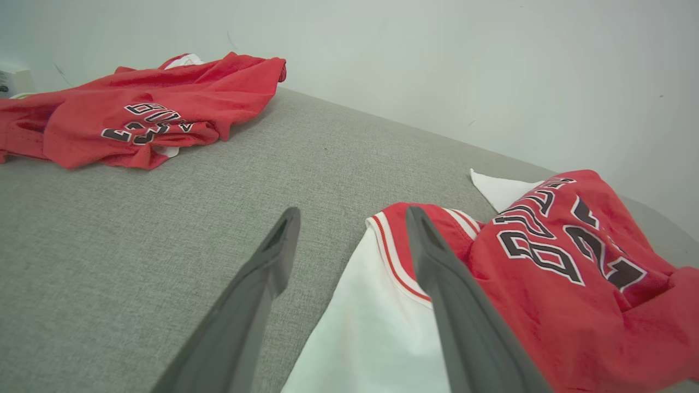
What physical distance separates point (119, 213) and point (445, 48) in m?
0.582

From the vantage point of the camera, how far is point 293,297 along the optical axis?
162 millimetres

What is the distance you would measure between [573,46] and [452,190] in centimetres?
49.2

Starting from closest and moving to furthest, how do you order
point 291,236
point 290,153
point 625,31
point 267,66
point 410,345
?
point 291,236, point 410,345, point 290,153, point 267,66, point 625,31

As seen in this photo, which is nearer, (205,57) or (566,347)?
(566,347)

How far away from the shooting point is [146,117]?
198mm

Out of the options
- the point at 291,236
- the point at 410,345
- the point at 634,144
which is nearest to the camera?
the point at 291,236

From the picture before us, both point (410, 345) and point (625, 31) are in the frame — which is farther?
point (625, 31)

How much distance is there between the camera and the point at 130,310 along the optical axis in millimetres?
137

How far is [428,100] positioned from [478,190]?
0.350 m

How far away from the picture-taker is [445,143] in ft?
1.311

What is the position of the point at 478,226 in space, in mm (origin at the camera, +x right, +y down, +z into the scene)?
(108, 15, 219)

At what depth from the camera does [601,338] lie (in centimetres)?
15.4

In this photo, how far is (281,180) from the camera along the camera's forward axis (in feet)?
0.741

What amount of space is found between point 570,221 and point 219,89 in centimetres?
35.4

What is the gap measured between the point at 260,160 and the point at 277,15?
0.428m

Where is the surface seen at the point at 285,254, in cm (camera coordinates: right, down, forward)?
(-2.1, 1.5, 8.6)

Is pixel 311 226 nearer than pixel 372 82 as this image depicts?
Yes

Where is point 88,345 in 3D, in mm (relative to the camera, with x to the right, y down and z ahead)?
(-129, 68, 123)

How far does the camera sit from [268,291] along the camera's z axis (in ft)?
0.255

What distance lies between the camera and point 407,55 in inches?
20.72

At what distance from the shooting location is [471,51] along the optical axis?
20.23 inches

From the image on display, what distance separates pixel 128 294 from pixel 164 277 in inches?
0.74
